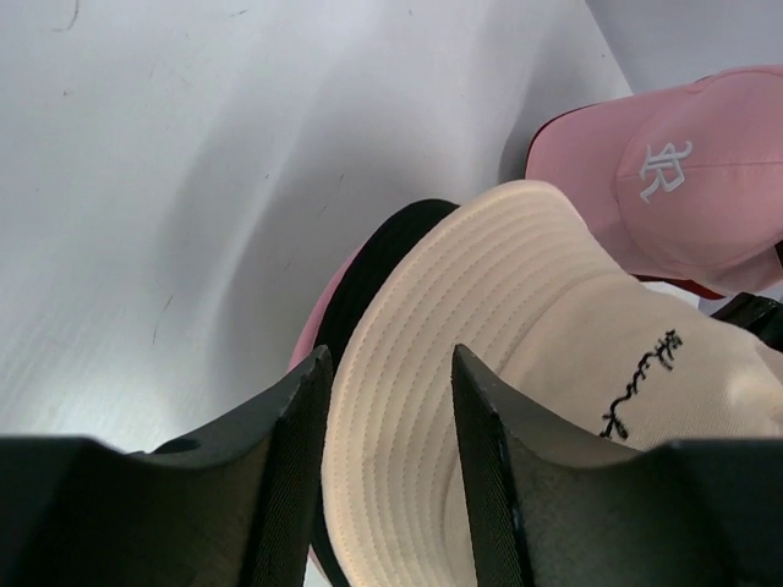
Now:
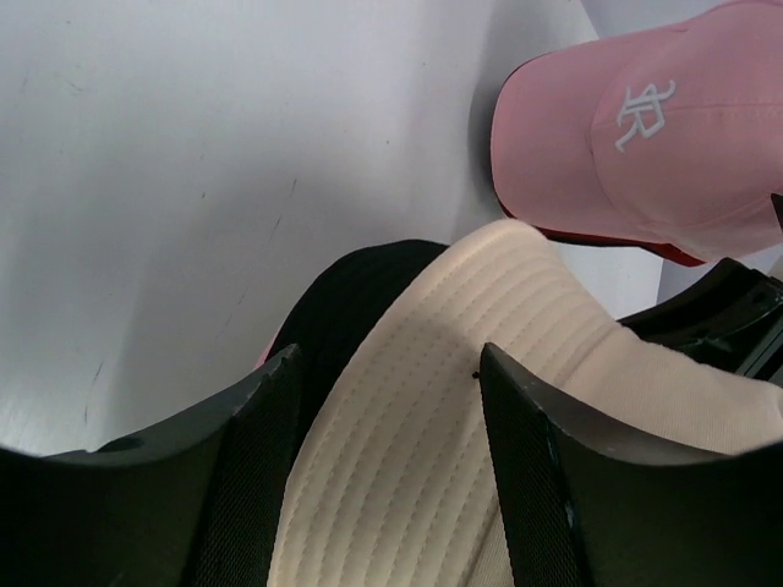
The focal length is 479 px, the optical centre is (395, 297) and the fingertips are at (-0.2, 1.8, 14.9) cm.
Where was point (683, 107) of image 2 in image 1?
[700, 165]
